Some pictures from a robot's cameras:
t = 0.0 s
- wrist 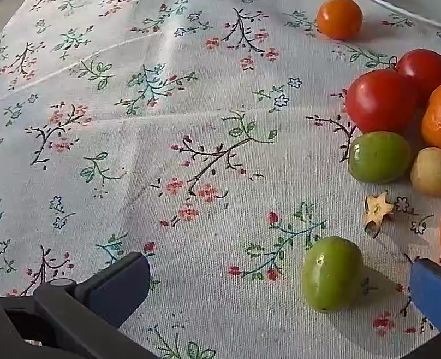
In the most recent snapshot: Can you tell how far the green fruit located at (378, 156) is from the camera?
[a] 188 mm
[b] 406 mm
[a] 188 mm
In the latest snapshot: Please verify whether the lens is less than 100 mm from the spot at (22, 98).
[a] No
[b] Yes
[a] No
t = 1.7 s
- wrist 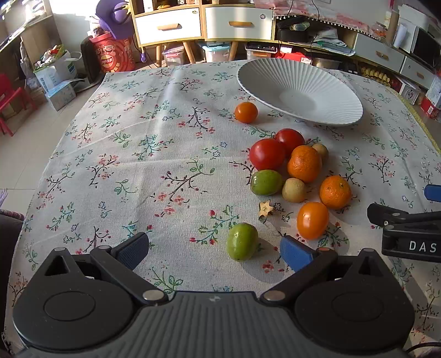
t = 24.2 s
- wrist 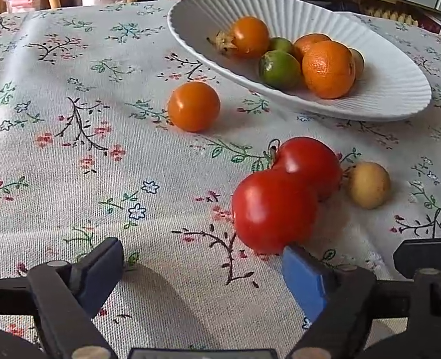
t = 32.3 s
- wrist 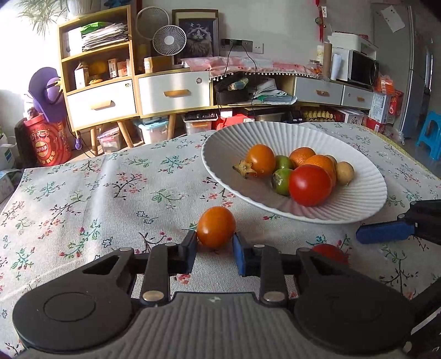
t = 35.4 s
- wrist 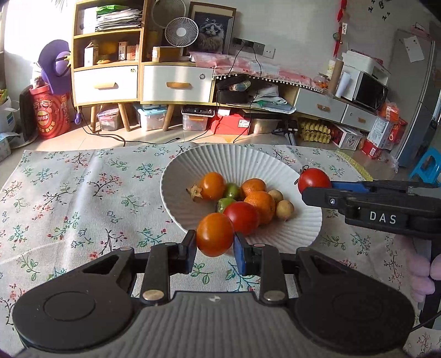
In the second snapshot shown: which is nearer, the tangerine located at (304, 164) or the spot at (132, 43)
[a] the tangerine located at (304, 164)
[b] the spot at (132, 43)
[a] the tangerine located at (304, 164)
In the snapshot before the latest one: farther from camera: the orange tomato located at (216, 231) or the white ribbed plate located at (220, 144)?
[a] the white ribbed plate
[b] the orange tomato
[a] the white ribbed plate
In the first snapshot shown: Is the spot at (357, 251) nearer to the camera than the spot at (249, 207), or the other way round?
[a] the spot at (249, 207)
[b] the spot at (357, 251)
[b] the spot at (357, 251)
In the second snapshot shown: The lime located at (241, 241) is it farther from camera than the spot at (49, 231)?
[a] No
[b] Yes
[a] No
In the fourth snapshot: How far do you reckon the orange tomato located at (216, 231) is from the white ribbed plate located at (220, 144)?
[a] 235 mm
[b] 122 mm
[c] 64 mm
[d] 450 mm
[b] 122 mm
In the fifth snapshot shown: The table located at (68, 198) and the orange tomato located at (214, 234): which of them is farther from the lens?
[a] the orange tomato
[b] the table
[b] the table
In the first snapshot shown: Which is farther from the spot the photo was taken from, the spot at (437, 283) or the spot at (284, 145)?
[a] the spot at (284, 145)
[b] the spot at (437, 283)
[a] the spot at (284, 145)
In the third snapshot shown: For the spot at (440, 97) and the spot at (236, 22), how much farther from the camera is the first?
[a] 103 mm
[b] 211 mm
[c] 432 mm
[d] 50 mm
[d] 50 mm
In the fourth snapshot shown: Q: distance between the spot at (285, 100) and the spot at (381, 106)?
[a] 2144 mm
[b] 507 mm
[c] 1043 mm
[c] 1043 mm
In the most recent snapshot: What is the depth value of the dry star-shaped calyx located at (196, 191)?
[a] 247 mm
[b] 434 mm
[a] 247 mm
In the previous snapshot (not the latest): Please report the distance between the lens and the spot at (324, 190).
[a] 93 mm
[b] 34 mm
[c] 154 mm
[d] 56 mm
[c] 154 mm
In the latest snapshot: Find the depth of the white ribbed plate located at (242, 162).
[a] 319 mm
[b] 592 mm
[a] 319 mm
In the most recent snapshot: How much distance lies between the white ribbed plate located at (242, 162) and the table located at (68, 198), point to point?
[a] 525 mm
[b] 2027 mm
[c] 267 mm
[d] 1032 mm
[c] 267 mm
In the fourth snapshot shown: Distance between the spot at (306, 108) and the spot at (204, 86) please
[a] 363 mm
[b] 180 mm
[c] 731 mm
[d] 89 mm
[c] 731 mm
